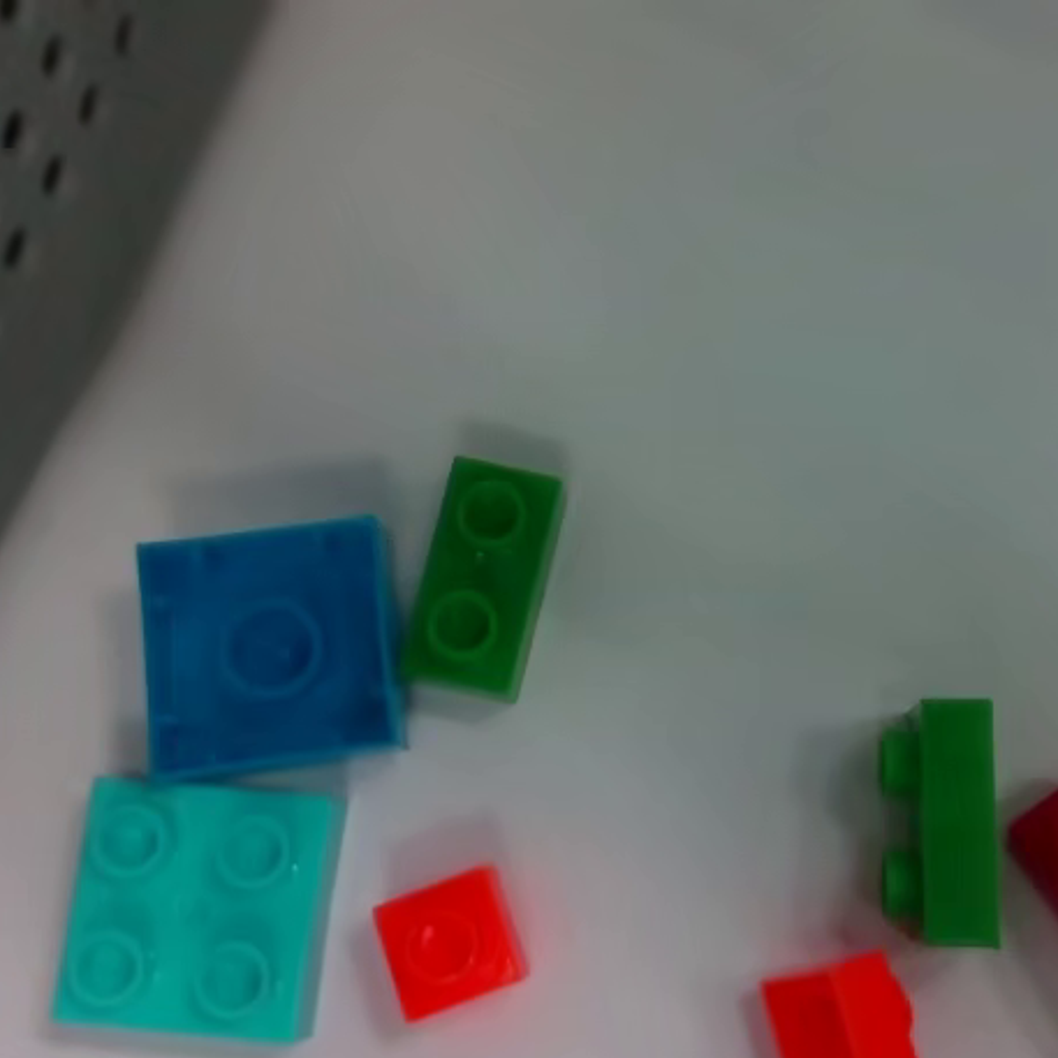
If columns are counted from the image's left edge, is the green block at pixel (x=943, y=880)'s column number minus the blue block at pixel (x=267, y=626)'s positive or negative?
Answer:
Positive.
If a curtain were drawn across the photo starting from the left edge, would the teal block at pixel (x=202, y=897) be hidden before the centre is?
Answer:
Yes.
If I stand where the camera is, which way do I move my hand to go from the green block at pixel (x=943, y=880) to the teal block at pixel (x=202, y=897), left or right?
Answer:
Left.
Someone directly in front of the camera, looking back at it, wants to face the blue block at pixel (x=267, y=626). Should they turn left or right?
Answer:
Right.
